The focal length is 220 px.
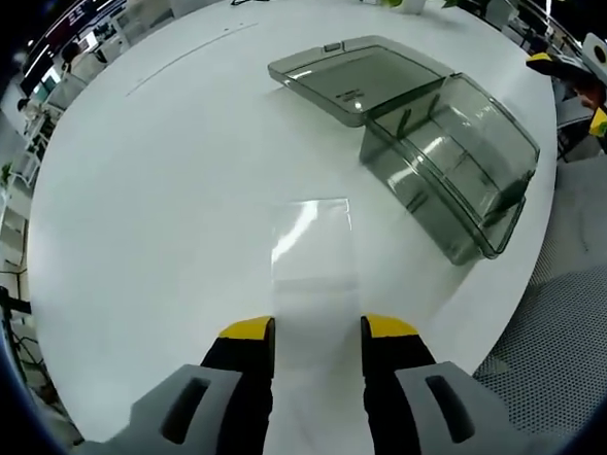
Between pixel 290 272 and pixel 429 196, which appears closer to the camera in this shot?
pixel 429 196

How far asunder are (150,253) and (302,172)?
0.136m

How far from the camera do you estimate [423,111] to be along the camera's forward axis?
0.498 feet

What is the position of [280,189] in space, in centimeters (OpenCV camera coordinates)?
(-1.6, -2.6, 15.0)

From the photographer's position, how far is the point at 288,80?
15.1 centimetres

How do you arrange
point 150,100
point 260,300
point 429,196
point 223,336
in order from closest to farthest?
point 223,336 → point 429,196 → point 260,300 → point 150,100

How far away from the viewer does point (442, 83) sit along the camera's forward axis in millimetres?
131

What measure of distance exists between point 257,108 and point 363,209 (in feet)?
0.446

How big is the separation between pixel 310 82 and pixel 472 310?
0.220m

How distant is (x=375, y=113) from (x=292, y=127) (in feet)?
0.245

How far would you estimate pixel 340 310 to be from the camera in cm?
12.3

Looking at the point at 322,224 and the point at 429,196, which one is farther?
the point at 322,224

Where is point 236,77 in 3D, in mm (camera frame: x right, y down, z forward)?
(-82, -175, 202)

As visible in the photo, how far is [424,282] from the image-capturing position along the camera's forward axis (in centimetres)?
12.4

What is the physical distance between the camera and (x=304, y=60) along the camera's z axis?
6.47 inches

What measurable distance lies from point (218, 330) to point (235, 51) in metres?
0.344

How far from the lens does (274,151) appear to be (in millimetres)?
161

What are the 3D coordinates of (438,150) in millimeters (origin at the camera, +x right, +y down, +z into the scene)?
(117, -67, 154)

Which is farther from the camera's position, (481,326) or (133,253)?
(133,253)

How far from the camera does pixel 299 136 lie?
0.165 metres

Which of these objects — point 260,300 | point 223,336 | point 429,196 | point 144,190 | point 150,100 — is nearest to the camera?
point 223,336

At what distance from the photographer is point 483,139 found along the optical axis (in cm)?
15.6
